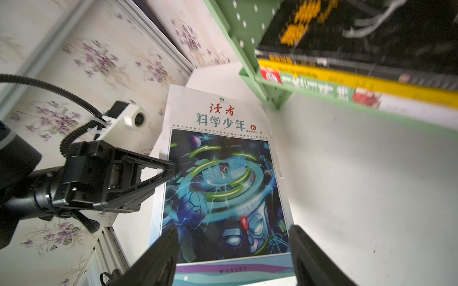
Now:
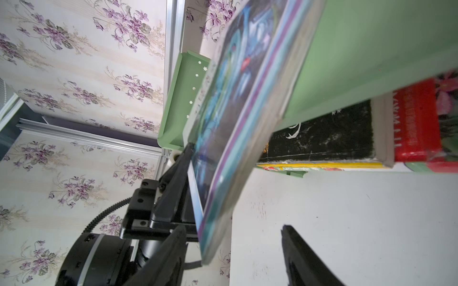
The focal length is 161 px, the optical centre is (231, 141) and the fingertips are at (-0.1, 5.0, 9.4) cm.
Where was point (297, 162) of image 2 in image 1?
[344, 66]
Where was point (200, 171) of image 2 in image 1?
out of view
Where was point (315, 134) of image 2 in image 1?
[404, 40]
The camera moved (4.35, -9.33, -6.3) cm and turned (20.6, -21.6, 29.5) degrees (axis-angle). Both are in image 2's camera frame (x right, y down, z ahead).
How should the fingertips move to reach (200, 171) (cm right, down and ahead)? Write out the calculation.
In image 1: out of view, so can't triangulate
Estimated depth ≈ 14.6 cm
Right of the camera ≈ -2.9 cm
Down from the camera ≈ 2.5 cm
Offset = (right, down, depth) - fingertips = (-2.9, 2.5, 14.6) - (-0.1, 5.0, 9.4) = (-2.8, -2.5, 5.2) cm
Between the fingers? no
